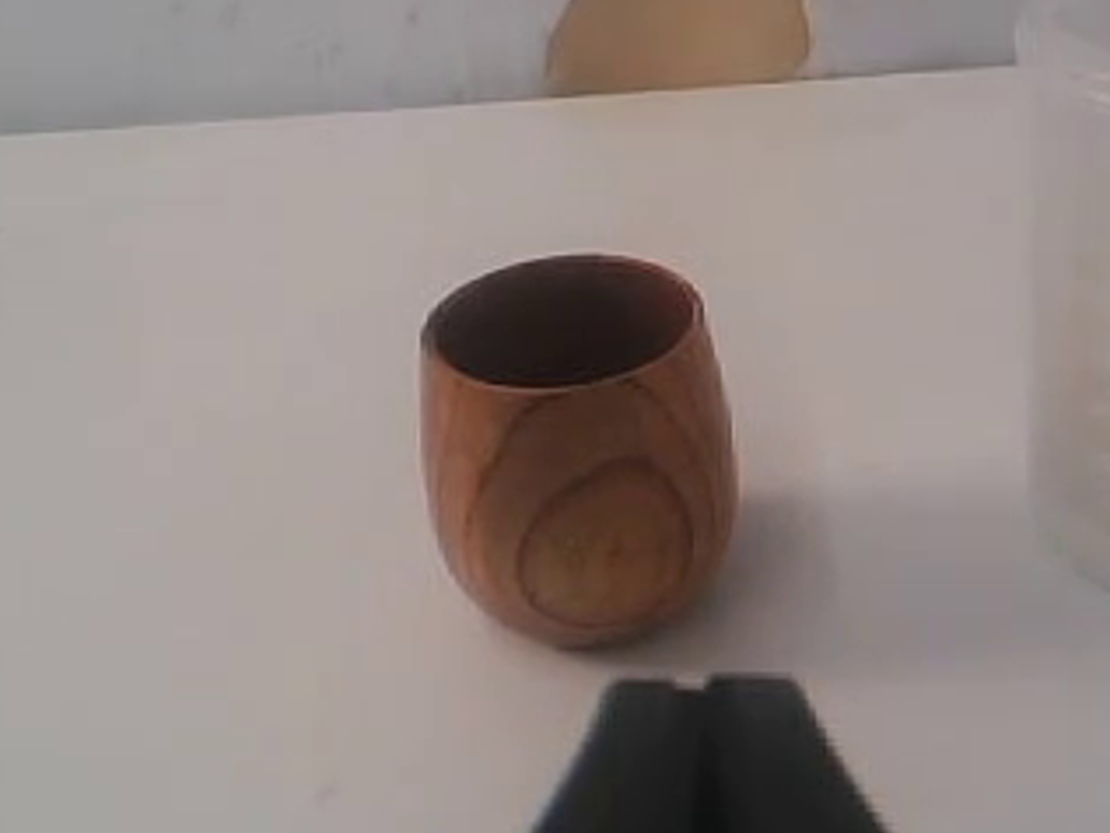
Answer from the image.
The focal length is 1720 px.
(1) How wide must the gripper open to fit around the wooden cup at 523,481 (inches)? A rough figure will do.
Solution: Just about 3 in.
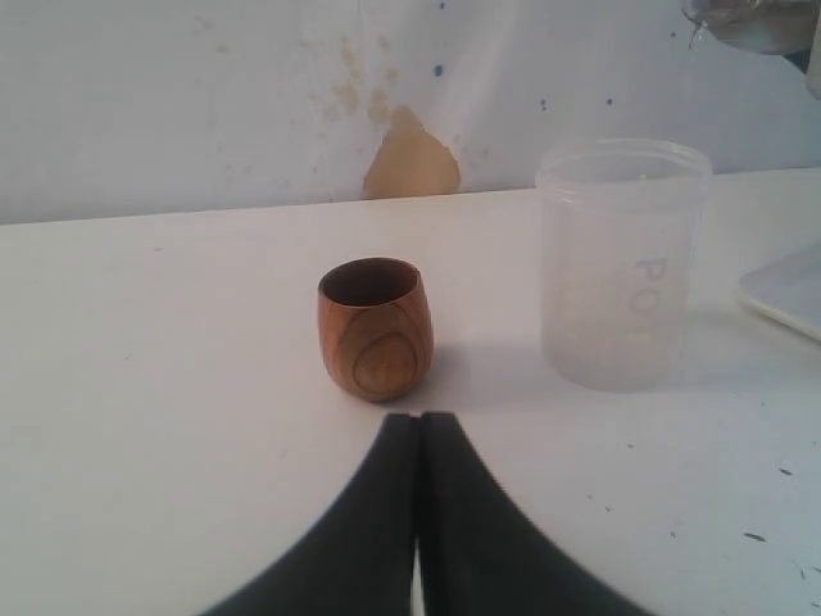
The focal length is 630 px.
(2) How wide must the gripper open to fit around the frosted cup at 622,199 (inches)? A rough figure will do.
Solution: Just about 3 in.
